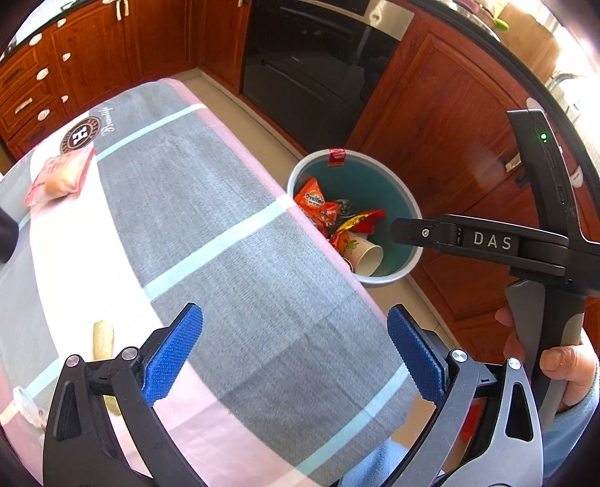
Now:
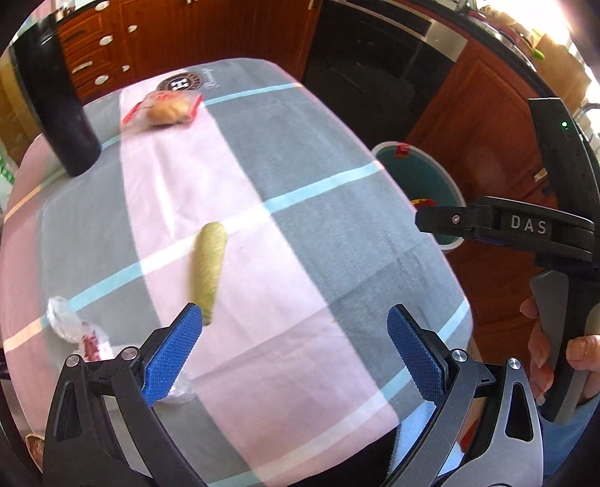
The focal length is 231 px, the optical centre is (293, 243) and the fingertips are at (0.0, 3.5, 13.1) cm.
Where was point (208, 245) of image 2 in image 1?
[97, 349]
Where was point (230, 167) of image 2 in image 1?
[110, 246]
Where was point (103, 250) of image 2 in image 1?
[34, 348]
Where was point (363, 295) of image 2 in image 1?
[260, 384]
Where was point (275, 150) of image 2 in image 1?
[156, 212]
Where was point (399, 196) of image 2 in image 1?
[312, 242]
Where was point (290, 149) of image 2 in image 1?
[172, 207]
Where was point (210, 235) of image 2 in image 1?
[97, 336]
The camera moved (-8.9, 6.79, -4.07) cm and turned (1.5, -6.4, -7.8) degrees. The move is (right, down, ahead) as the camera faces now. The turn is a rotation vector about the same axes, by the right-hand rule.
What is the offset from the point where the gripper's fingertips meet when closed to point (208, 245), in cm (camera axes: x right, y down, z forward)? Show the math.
Match in image 1: (97, 349)
Lens distortion: too large to triangulate
Depth ≈ 18.3 cm
Right of the camera ≈ -7.1 cm
Down from the camera ≈ 0.2 cm
Offset = (right, down, depth) - fingertips = (-7.1, 0.2, 18.3) - (0.0, 3.5, 13.1) = (-7.1, -3.3, 5.2) cm
Is that point where the fingertips would close? no
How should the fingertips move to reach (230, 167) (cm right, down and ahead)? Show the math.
Match in image 1: (110, 246)
Lens distortion: too large to triangulate
Depth ≈ 23.5 cm
Right of the camera ≈ -6.8 cm
Down from the camera ≈ -8.3 cm
Offset = (right, down, depth) - fingertips = (-6.8, -8.3, 23.5) - (0.0, 3.5, 13.1) = (-6.8, -11.8, 10.4) cm
Is that point where the fingertips would close? no
